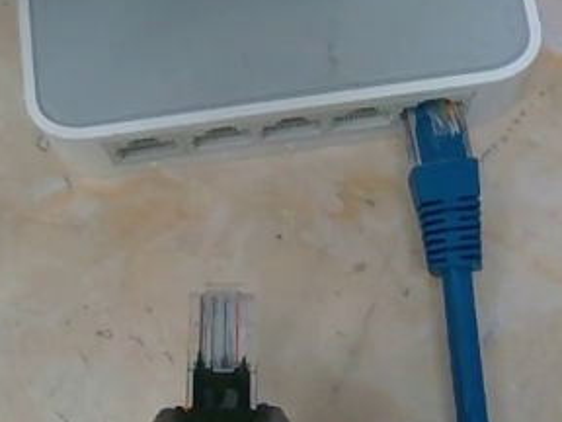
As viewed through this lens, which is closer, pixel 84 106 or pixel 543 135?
pixel 84 106

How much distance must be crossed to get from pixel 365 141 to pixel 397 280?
3.2 cm

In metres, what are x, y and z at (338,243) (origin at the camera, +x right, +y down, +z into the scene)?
(0.012, 0.007, 0.182)

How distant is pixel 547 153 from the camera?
0.188 meters

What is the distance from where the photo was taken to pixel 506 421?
17.0cm

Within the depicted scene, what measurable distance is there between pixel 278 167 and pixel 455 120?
0.129 feet

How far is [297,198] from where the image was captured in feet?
0.609

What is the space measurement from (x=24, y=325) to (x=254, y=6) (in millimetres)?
82

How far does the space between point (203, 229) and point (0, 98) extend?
5.7 cm

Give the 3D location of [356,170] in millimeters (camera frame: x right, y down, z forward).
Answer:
(16, -8, 187)

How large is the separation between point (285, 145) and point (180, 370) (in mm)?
54

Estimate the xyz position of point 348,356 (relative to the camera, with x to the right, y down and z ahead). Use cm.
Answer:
(1.4, 3.1, 17.5)

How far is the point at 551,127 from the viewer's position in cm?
19.0

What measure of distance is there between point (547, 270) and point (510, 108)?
37 millimetres

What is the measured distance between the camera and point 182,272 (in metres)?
0.181

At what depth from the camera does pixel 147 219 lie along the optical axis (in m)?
0.185

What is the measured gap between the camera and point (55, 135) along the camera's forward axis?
6.61 inches

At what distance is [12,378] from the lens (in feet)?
0.572

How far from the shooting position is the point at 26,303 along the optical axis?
0.179 metres
